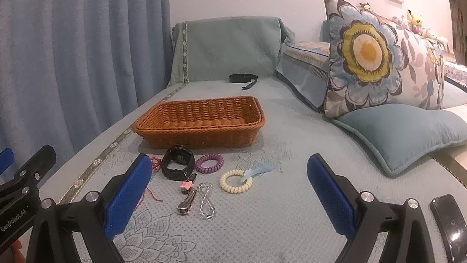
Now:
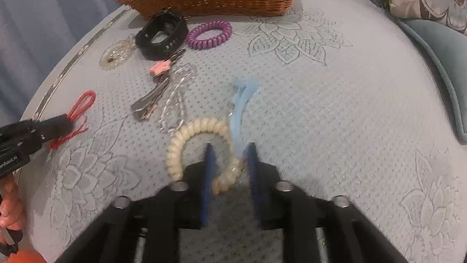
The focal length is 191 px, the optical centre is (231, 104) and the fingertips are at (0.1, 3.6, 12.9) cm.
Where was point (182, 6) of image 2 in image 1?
[184, 142]
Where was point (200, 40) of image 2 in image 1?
[205, 167]
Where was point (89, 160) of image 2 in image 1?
[148, 241]
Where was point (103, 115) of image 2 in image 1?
[150, 213]
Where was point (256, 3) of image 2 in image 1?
[234, 140]
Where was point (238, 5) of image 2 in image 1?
[222, 142]
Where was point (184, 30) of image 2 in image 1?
[193, 161]
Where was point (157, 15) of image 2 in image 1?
[173, 149]
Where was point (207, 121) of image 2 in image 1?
[227, 210]
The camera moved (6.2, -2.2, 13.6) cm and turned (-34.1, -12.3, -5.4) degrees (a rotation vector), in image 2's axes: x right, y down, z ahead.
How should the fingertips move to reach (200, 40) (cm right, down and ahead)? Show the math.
In image 1: (205, 167)
Lens distortion: small
Without the rotation = (205, 167) rotated by (34.1, 12.3, 5.4) degrees = (247, 49)
Shift in x = 247 − 200 = 47 px
Pixels from centre = 247 − 231 = 16 px
Depth = (focal length × move right − pixels from centre × move ahead) / shift = (191 × 6.2 − 16 × 13.6) / 47 = (1184.2 − 217.6) / 47 = 966.6 / 47 = 20.6 cm
Right of the camera ≈ -3.6 cm
Down from the camera ≈ -7.2 cm
From the fingertips = (right, down, depth) − fingertips = (-3.6, -7.2, 20.6) − (0.1, 3.6, 12.9) = (-3.7, -10.8, 7.7) cm
Is that point where the fingertips would close? no
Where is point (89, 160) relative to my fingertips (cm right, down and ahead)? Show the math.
In image 1: (148, 241)
Lens distortion: too large to triangulate
Depth ≈ 13.5 cm
Right of the camera ≈ -13.2 cm
Down from the camera ≈ 5.3 cm
From the fingertips = (right, down, depth) − fingertips = (-13.2, 5.3, 13.5) − (0.1, 3.6, 12.9) = (-13.3, 1.7, 0.6) cm
Is that point where the fingertips would close? no
